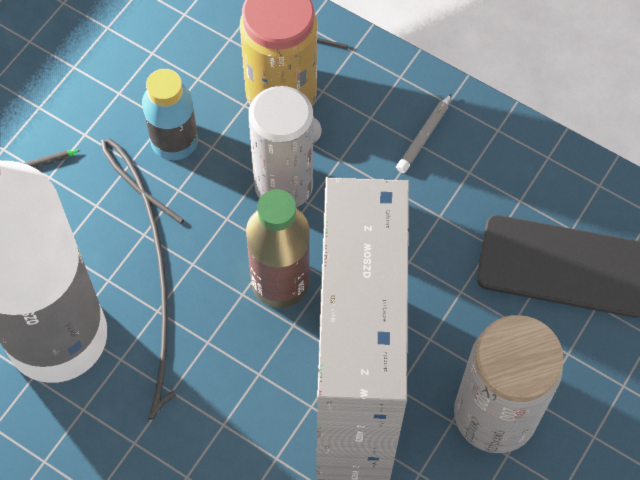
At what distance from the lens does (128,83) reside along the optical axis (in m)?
1.242

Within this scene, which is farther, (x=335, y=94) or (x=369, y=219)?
(x=335, y=94)

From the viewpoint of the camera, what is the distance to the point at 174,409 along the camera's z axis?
110.7cm

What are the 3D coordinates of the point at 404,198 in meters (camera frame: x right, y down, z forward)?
(0.061, -0.030, 0.950)

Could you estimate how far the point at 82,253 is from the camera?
116.7cm

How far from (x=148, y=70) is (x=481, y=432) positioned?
47.3 centimetres

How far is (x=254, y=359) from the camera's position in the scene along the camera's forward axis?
1.126 meters

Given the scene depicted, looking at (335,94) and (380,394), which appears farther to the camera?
(335,94)

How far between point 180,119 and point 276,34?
117 millimetres

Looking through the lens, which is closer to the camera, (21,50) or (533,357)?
(533,357)

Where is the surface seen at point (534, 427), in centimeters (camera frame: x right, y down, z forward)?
(17.2, 15.1, 105.4)

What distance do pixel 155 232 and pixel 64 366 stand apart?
15.3 centimetres

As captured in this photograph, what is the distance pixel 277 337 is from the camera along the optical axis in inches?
44.67

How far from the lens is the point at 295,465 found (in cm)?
108.7

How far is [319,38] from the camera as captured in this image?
49.59 inches

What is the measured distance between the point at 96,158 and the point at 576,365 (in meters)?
0.471

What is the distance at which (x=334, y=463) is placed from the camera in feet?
3.396
